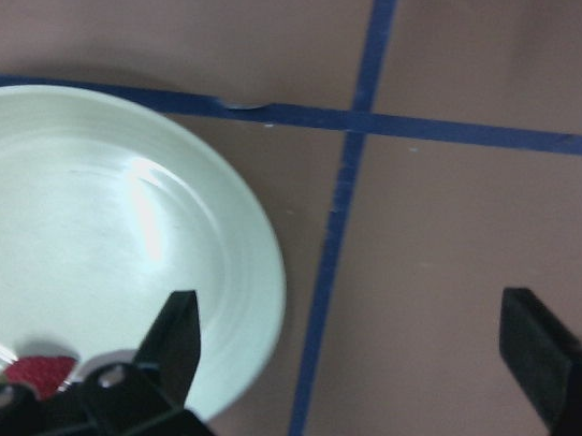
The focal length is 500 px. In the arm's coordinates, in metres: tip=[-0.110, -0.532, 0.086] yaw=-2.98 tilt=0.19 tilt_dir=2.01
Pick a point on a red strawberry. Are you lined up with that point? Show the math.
Red strawberry: at (44, 374)
Going straight down, the gripper lands at: (330, 191)
Error right in the image: about -0.145 m
Error up in the image: about -0.085 m
Image right, in the arm's axes = (cos(yaw), sin(yaw)) = (cos(-2.98), sin(-2.98)) = (-0.987, -0.161)
Image up, in the arm's axes = (-sin(yaw), cos(yaw)) = (0.161, -0.987)
Move = error right * image right + error up * image up = -0.145 * (-0.987, -0.161) + (-0.085) * (0.161, -0.987) = (0.129, 0.107) m
Goal = tip + move = (-0.110, -0.532) + (0.129, 0.107) = (0.019, -0.425) m
Length of the move = sqrt(0.129^2 + 0.107^2) = 0.168 m
Lined up (within 0.02 m)? 0.168 >= 0.02, so no
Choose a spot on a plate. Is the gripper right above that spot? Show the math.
Plate: at (100, 209)
Going straight down, the gripper lands at: (330, 191)
Error right in the image: about -0.106 m
Error up in the image: about -0.003 m
Image right, in the arm's axes = (cos(yaw), sin(yaw)) = (cos(-2.98), sin(-2.98)) = (-0.987, -0.161)
Image up, in the arm's axes = (-sin(yaw), cos(yaw)) = (0.161, -0.987)
Move = error right * image right + error up * image up = -0.106 * (-0.987, -0.161) + (-0.003) * (0.161, -0.987) = (0.104, 0.020) m
Goal = tip + move = (-0.110, -0.532) + (0.104, 0.020) = (-0.006, -0.512) m
Length of the move = sqrt(0.104^2 + 0.020^2) = 0.106 m
Lined up (within 0.02 m)? 0.106 >= 0.02, so no
